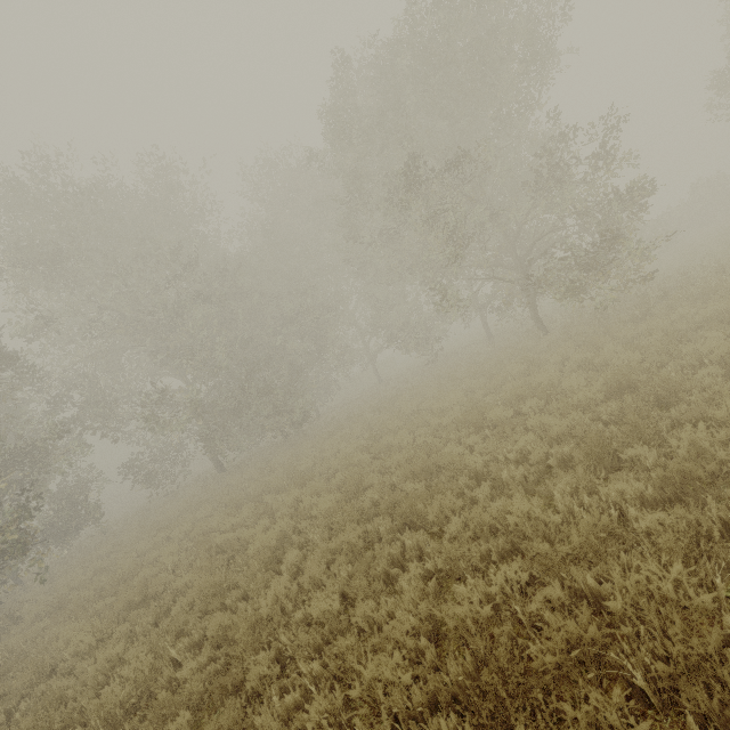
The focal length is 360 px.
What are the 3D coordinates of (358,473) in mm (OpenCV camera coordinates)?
(-167, 2905, 9734)

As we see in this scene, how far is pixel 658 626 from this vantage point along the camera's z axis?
9.05ft

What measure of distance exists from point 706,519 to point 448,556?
2671mm

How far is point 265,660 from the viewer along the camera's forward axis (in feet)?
14.7

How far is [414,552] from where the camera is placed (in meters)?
5.35

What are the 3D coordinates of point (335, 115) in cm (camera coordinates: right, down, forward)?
(-125, -1072, 1570)

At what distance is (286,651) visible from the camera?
448 centimetres

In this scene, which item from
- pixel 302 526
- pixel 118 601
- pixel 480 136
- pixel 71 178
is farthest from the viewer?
pixel 71 178

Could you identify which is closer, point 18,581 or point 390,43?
point 390,43

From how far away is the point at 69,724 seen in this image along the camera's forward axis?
5.55m

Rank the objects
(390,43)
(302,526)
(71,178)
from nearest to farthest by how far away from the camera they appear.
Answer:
1. (302,526)
2. (390,43)
3. (71,178)

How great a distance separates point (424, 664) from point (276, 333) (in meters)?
19.0

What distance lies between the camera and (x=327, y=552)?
6426 millimetres

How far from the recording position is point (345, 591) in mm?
5312

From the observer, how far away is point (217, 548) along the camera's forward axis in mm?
9570

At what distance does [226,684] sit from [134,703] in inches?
86.4

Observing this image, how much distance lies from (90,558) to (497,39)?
84.5 feet

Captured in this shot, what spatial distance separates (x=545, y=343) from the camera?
13.9 m

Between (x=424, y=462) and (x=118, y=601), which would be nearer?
(x=424, y=462)

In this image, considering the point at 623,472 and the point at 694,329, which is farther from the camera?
the point at 694,329

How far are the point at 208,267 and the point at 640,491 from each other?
22060mm

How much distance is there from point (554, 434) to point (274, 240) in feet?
66.7

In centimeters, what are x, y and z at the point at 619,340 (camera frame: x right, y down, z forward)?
(706, -68, 1010)
